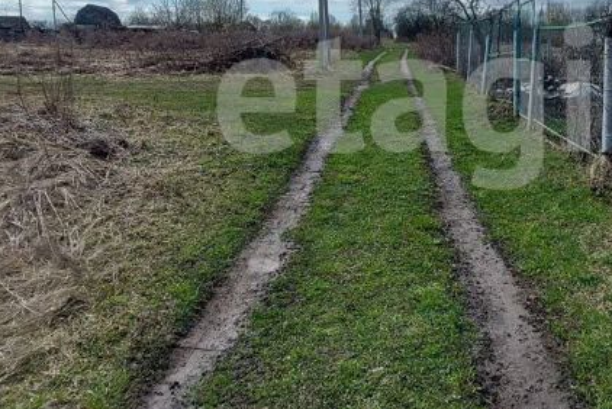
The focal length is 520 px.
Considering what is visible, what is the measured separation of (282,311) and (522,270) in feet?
6.25

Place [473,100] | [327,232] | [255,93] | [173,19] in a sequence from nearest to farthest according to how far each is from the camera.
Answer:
[327,232] < [473,100] < [255,93] < [173,19]

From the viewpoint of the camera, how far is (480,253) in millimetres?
4511

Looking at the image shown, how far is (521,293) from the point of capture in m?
3.83

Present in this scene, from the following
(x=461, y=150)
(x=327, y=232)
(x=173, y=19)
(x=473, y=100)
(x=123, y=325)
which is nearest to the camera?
(x=123, y=325)

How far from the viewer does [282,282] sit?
431 cm

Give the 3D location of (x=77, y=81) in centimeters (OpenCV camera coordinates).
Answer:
(-689, -402, 1756)

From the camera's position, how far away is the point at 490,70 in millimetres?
11995

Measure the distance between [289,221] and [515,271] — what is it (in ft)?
7.66

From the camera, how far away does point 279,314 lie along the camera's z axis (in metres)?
3.86

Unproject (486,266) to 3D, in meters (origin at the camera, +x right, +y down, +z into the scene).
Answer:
(1.52, 0.49, 4.28)

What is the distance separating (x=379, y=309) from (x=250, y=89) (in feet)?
41.7

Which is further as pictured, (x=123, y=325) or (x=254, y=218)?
(x=254, y=218)

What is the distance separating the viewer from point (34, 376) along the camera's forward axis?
3.44m

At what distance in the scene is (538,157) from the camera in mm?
6992

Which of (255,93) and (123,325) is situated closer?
(123,325)

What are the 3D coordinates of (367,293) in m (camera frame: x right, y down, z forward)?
(0.49, 0.61, 3.95)

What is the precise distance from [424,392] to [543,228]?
8.56 ft

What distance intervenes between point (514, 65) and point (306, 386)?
8.35 meters

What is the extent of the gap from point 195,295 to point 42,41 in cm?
3086

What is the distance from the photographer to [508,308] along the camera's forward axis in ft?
12.0

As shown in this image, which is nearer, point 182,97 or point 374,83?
point 182,97

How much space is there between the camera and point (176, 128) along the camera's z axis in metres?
9.97
